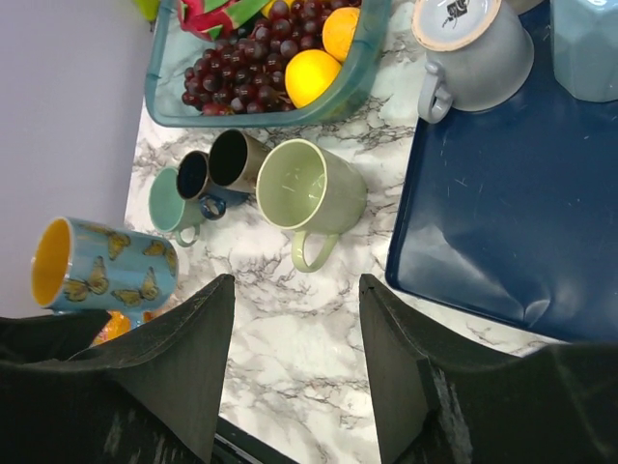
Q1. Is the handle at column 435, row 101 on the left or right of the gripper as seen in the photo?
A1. Right.

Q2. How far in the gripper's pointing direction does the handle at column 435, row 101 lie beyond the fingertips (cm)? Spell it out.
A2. Twenty-three centimetres.

